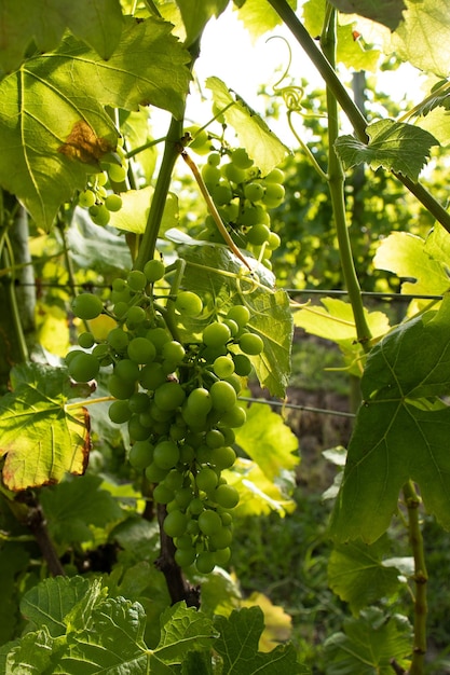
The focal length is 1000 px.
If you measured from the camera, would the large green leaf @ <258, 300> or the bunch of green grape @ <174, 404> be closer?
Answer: The bunch of green grape.
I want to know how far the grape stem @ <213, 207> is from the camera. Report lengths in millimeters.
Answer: 547 mm.
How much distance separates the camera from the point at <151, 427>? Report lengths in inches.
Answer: 19.3 in.
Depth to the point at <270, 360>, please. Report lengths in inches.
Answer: 21.4 in.
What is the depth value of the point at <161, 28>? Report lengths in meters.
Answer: 0.488 m.
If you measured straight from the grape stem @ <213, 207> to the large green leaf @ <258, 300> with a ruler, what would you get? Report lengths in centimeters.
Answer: 5.6 cm.
